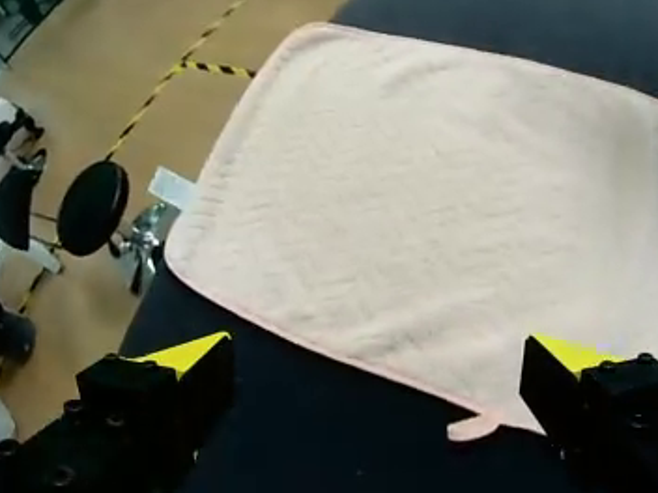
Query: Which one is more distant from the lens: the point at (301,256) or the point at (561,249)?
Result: point at (301,256)
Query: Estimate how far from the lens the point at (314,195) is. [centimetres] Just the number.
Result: 35
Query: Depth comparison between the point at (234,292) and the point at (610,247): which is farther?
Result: point at (234,292)
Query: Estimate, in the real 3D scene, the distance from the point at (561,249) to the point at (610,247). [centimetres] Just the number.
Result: 4
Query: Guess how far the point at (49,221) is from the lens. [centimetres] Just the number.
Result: 164
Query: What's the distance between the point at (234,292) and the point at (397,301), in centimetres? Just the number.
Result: 14
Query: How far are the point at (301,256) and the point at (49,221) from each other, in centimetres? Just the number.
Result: 191
